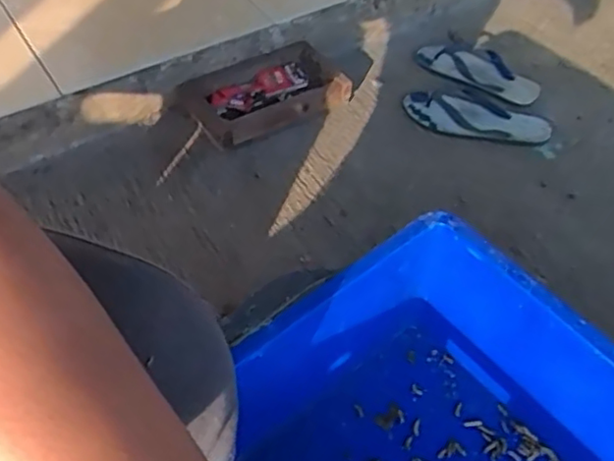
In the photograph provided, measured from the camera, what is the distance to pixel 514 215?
3.614 feet

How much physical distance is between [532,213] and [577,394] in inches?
20.96

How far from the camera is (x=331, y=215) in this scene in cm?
108.6

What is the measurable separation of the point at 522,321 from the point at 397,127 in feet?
2.094

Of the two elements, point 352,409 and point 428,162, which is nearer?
point 352,409

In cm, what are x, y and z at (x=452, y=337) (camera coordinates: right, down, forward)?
(16.4, 12.1, 73.7)

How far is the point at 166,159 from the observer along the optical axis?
1.134 m

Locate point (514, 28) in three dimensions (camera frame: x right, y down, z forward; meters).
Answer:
(0.497, -0.482, 1.555)

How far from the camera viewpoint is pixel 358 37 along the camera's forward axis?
4.406 ft

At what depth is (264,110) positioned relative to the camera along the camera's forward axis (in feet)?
3.827

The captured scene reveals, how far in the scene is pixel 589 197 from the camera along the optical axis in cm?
112.3

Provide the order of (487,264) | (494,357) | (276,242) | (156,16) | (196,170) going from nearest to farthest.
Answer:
1. (487,264)
2. (494,357)
3. (276,242)
4. (196,170)
5. (156,16)

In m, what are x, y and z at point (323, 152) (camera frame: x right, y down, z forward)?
(0.030, -0.139, 1.166)

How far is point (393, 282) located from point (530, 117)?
0.702 metres

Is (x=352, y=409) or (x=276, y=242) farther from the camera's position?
(x=276, y=242)

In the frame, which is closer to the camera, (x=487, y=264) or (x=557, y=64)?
(x=487, y=264)

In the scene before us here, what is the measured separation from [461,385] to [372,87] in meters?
0.694

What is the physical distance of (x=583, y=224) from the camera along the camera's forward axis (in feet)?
3.614

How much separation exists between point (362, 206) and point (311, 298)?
1.800ft

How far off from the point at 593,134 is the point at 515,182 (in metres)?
0.218

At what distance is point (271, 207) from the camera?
108.9cm

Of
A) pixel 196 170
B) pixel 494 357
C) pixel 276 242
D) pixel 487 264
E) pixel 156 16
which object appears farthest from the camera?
pixel 156 16

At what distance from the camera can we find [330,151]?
1169 millimetres
